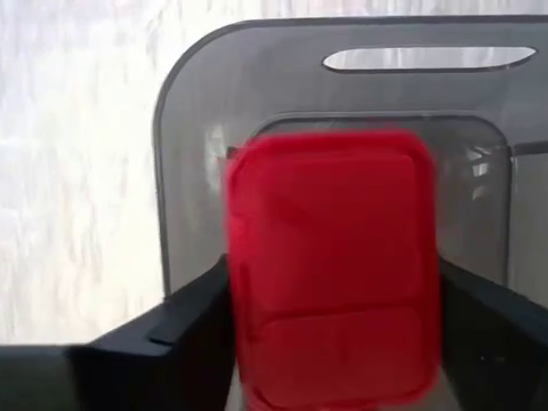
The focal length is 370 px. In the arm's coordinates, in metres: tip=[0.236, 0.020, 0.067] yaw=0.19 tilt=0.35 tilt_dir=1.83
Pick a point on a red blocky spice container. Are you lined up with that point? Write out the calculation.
Red blocky spice container: pixel (328, 230)
Where the gripper would land: (331, 273)
Error right in the picture ~ -0.002 m
Error up in the picture ~ 0.015 m
Picture right, in the arm's axes = (cos(yaw), sin(yaw)) = (cos(0.19), sin(0.19)) = (0.982, 0.189)
Picture up, in the arm's axes = (-sin(yaw), cos(yaw)) = (-0.189, 0.982)
Move = error right * picture right + error up * picture up = -0.002 * (0.982, 0.189) + 0.015 * (-0.189, 0.982) = (-0.005, 0.014) m
New position = tip + move = (0.236, 0.020) + (-0.005, 0.014) = (0.231, 0.034) m
Distance to move = sqrt((-0.005)**2 + 0.014**2) = 0.015 m
Lined up (within 0.02 m)? 0.015 < 0.02, so yes
